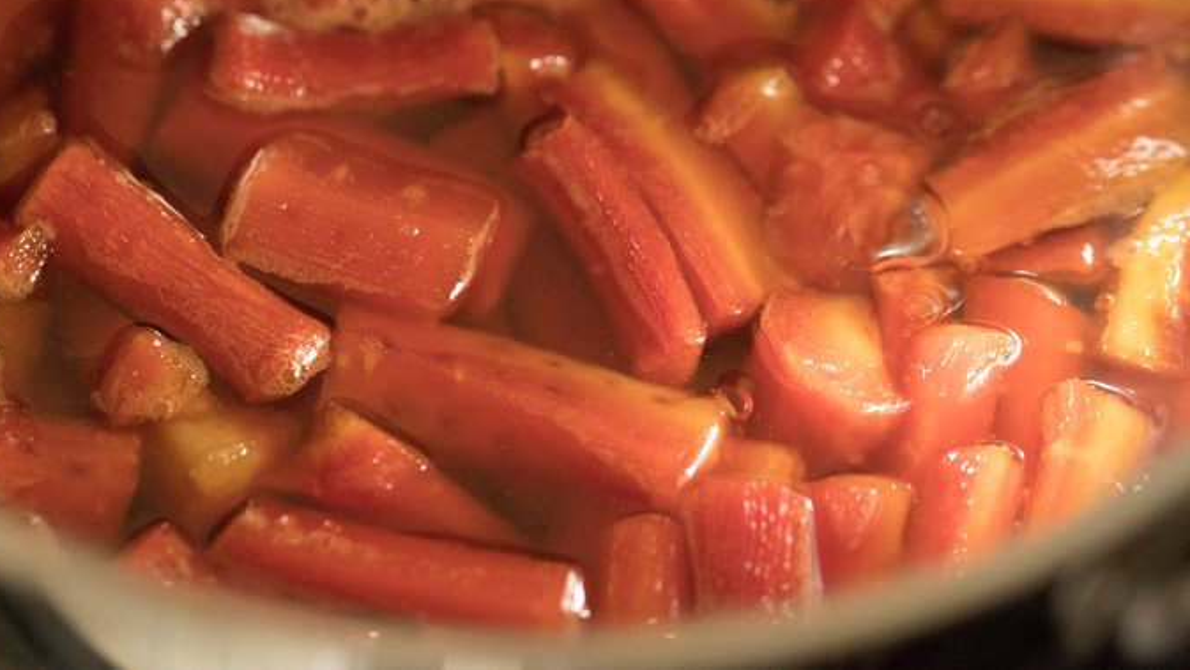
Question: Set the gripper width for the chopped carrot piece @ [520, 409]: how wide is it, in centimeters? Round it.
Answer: 2

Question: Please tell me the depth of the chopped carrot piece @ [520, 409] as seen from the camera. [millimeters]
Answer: 355

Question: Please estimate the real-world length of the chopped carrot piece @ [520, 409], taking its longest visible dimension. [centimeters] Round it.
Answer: 5

